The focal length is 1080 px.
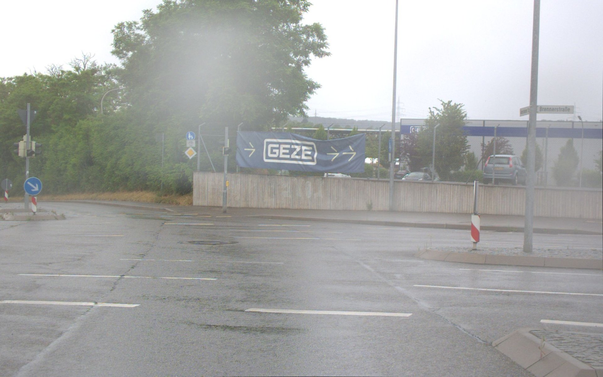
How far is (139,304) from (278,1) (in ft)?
120

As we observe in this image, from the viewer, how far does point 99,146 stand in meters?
79.9

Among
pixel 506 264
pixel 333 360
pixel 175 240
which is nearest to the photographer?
pixel 333 360

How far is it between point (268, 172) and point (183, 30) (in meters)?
9.35

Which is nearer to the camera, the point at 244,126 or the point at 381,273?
the point at 381,273

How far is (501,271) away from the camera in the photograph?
686 inches

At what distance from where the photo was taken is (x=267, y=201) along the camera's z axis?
4439cm

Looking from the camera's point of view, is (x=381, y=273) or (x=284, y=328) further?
(x=381, y=273)

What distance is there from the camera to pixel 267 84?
50007 mm

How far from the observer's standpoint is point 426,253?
66.6 feet

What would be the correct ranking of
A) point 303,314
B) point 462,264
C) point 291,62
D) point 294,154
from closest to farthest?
point 303,314 → point 462,264 → point 294,154 → point 291,62

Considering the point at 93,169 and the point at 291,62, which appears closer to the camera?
the point at 291,62

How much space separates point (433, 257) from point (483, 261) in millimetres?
919

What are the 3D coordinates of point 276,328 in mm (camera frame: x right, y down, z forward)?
(-221, 1394, 10504)

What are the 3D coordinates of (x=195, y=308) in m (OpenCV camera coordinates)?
(-1.16, 1.36, 12.01)

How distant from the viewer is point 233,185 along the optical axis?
136ft

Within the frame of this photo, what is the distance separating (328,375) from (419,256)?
12.2 m

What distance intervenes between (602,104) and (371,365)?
12.4m

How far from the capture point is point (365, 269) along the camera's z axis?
668 inches

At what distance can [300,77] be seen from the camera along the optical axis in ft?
169

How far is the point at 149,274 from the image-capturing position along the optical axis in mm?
16077

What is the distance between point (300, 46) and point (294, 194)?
33.9ft

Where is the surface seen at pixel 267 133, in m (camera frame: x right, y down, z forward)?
(-1.32, -2.08, 44.45)
